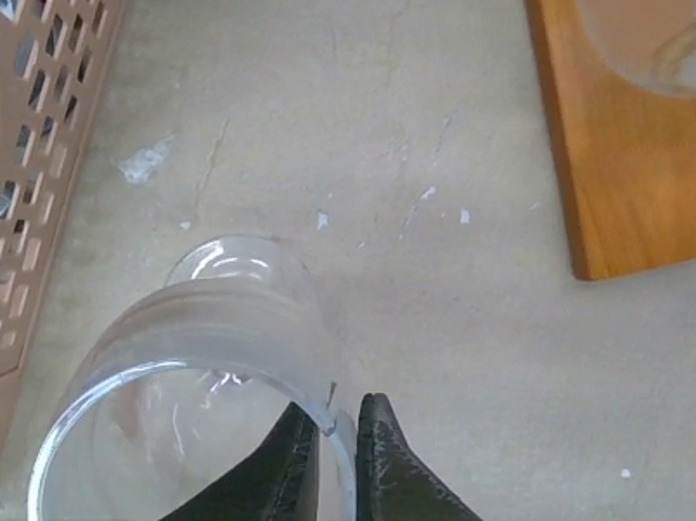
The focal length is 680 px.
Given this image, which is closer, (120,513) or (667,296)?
(120,513)

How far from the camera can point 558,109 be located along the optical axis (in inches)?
12.80

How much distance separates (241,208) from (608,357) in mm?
204

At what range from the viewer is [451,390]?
1.110 ft

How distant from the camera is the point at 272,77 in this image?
326 mm

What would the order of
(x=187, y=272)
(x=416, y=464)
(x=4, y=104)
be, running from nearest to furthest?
(x=416, y=464) → (x=4, y=104) → (x=187, y=272)

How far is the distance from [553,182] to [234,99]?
163 mm

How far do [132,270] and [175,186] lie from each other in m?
0.045

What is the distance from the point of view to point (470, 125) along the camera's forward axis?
0.337 metres

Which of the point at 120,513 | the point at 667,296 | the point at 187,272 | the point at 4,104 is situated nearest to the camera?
the point at 120,513

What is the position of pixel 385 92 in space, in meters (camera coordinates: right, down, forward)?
(0.018, -0.081, 0.332)

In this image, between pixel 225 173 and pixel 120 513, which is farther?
pixel 225 173

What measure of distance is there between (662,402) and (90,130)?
0.320 metres

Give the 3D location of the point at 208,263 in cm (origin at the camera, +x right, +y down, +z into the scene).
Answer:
(-6.5, 0.2, 32.1)

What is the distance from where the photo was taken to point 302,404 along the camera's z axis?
5.05 inches

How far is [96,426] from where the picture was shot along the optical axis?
168 millimetres

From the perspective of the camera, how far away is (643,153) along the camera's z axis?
1.070 feet

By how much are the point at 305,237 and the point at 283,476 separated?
0.238 meters

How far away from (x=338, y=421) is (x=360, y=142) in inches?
8.79

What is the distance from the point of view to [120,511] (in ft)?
0.554

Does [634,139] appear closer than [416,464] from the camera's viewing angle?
No

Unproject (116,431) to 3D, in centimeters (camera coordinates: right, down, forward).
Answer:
(-6.0, 4.5, 17.6)

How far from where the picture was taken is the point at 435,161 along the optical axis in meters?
0.335
